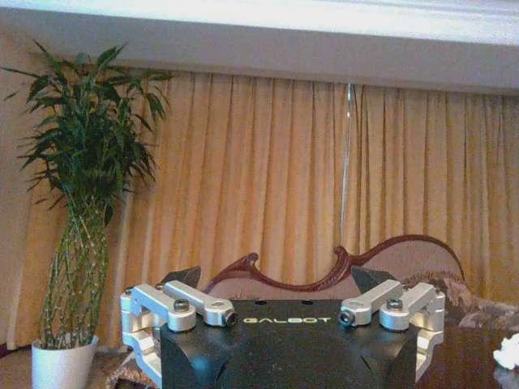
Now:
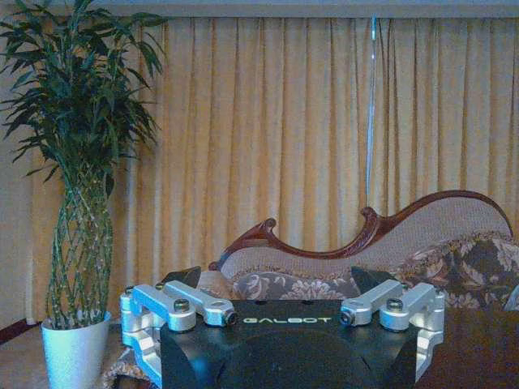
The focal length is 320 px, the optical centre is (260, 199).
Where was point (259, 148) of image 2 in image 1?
[245, 189]
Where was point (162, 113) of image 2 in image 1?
[161, 154]
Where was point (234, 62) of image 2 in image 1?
[228, 113]
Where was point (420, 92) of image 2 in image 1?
[388, 148]
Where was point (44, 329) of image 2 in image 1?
[34, 349]
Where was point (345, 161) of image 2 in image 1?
[322, 205]
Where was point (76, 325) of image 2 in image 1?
[66, 346]
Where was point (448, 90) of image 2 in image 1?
[412, 148]
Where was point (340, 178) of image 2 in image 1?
[318, 220]
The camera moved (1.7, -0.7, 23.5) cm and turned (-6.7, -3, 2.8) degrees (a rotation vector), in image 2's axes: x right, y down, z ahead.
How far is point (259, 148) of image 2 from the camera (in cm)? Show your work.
Match in image 1: (245, 189)
Lens distortion: small
Without the rotation = (245, 189) rotated by (6.7, 3, -2.8) degrees = (260, 152)
Shift in y = 152 - 148 = 4 px, too small to triangulate
Estimated depth: about 232.1 cm
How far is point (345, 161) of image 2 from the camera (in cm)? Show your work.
Match in image 1: (322, 205)
Lens distortion: small
Without the rotation = (322, 205) rotated by (6.7, 3, -2.8) degrees = (339, 164)
Shift in x = 339 - 345 = -6 px, too small to triangulate
Estimated depth: about 229.3 cm
